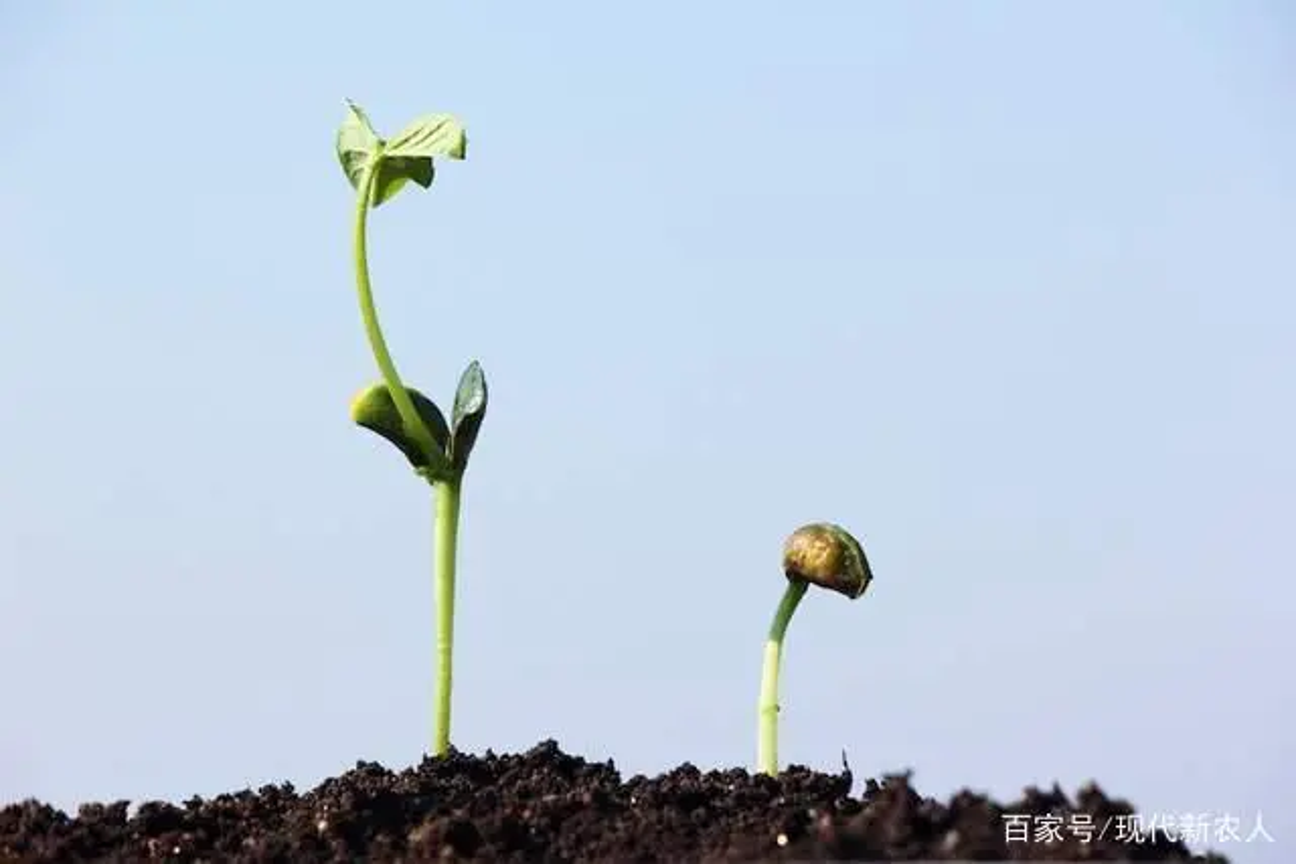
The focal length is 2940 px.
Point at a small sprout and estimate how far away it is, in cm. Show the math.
Position in the image: (391, 393)
Endpoints: (349, 102), (446, 751)
Apparent size = √((446 - 349)² + (751 - 102)²) = 656 px
True size ≈ 9.1 cm
Distance = focal length × true size / apparent size = 2940 × 9.1 / 656 = 40.8 cm
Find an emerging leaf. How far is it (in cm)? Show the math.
Position in the image: (397, 150)
Endpoints: (339, 158), (466, 142)
Apparent size = √((466 - 339)² + (158 - 142)²) = 128 px
True size ≈ 1.8 cm
Distance = focal length × true size / apparent size = 2940 × 1.8 / 128 = 41.3 cm
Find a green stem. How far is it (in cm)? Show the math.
Position in the image: (371, 312)
Endpoints: (375, 150), (424, 450)
Apparent size = √((424 - 375)² + (450 - 150)²) = 304 px
True size ≈ 4.2 cm
Distance = focal length × true size / apparent size = 2940 × 4.2 / 304 = 40.6 cm
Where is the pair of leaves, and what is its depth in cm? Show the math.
Position in the image: (432, 417)
Endpoints: (351, 417), (480, 425)
Apparent size = √((480 - 351)² + (425 - 417)²) = 129 px
True size ≈ 1.8 cm
Distance = focal length × true size / apparent size = 2940 × 1.8 / 129 = 41.0 cm
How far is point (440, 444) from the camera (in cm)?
40.8
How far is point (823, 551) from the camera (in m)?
0.40
